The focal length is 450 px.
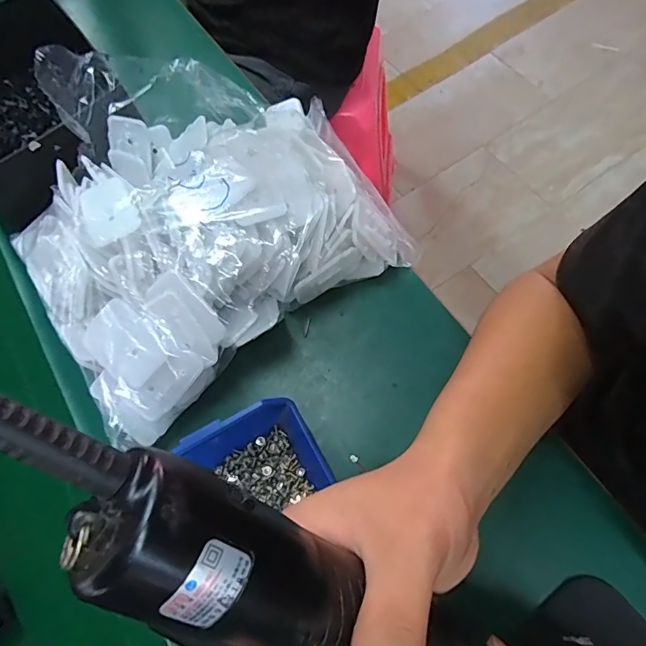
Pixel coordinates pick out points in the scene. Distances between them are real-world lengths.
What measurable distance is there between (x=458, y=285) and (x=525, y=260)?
225mm

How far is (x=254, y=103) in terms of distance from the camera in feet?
1.66

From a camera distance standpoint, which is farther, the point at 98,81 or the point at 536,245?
the point at 536,245

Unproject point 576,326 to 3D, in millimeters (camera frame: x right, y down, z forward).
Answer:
(172, 3, 306)

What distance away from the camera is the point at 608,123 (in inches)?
56.09

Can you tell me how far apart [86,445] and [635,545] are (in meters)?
0.40

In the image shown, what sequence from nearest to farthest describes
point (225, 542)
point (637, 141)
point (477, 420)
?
point (225, 542), point (477, 420), point (637, 141)

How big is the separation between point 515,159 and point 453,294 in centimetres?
51.3

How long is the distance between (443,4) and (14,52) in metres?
1.52

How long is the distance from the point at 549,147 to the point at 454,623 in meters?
1.44

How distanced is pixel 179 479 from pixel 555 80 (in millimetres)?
1830

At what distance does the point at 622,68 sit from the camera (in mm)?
1489

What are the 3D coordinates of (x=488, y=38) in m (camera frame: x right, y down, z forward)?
(0.595, -1.022, 1.634)

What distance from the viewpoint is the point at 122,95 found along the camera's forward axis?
463mm

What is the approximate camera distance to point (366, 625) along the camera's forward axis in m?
0.14

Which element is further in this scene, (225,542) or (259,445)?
(259,445)

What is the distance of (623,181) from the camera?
1.34 metres

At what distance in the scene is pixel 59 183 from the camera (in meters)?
0.42

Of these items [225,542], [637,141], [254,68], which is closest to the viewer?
[225,542]

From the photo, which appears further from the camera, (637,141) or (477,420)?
(637,141)

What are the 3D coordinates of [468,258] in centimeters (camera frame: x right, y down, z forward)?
(41.0, -18.3, 127.7)

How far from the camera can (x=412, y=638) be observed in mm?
139

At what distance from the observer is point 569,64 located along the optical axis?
1.53 meters
